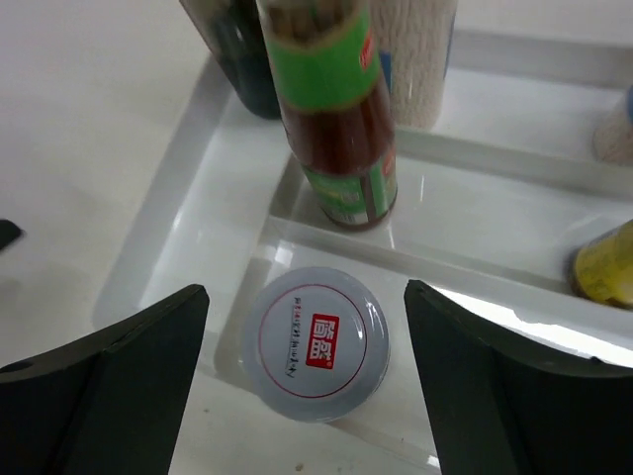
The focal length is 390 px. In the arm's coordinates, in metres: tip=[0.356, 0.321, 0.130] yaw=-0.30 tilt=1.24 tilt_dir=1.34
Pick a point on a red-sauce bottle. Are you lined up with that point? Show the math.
Red-sauce bottle: at (341, 128)
Where the gripper would land if lowered vertically: (309, 295)
Offset right in the image ≈ 0.018 m
Offset up in the image ≈ 0.062 m
Image right, in the arm's axes = (cos(yaw), sin(yaw)) = (cos(-0.30), sin(-0.30)) = (0.955, -0.296)
Image up, in the arm's axes = (-sin(yaw), cos(yaw)) = (0.296, 0.955)
Move = offset right × image right + offset up × image up = 0.018 × (0.955, -0.296) + 0.062 × (0.296, 0.955) = (0.036, 0.054) m
Goal = tip + move = (0.356, 0.321) + (0.036, 0.054) = (0.392, 0.375) m
Distance to move = √(0.036² + 0.054²) = 0.065 m
Lined up (within 0.02 m)? 0.065 ≥ 0.02, so no
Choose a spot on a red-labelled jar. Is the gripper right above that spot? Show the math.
Red-labelled jar: at (315, 343)
Where the gripper would land if lowered vertically: (309, 295)
Offset right in the image ≈ 0.002 m
Offset up in the image ≈ -0.019 m
Image right, in the arm's axes = (cos(yaw), sin(yaw)) = (cos(-0.30), sin(-0.30)) = (0.955, -0.296)
Image up, in the arm's axes = (-sin(yaw), cos(yaw)) = (0.296, 0.955)
Move = offset right × image right + offset up × image up = 0.002 × (0.955, -0.296) + (-0.019) × (0.296, 0.955) = (-0.004, -0.019) m
Goal = tip + move = (0.356, 0.321) + (-0.004, -0.019) = (0.352, 0.302) m
Distance to move = √((-0.004)² + (-0.019)²) = 0.019 m
Lined up (within 0.02 m)? 0.019 < 0.02, so yes
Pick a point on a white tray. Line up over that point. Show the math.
White tray: at (149, 247)
Where the gripper would land if lowered vertically: (309, 295)
Offset right in the image ≈ -0.140 m
Offset up in the image ≈ 0.061 m
Image right, in the arm's axes = (cos(yaw), sin(yaw)) = (cos(-0.30), sin(-0.30)) = (0.955, -0.296)
Image up, in the arm's axes = (-sin(yaw), cos(yaw)) = (0.296, 0.955)
Move = offset right × image right + offset up × image up = -0.140 × (0.955, -0.296) + 0.061 × (0.296, 0.955) = (-0.116, 0.100) m
Goal = tip + move = (0.356, 0.321) + (-0.116, 0.100) = (0.240, 0.421) m
Distance to move = √((-0.116)² + 0.100²) = 0.153 m
Lined up before the move (within 0.02 m)? 0.153 ≥ 0.02, so no
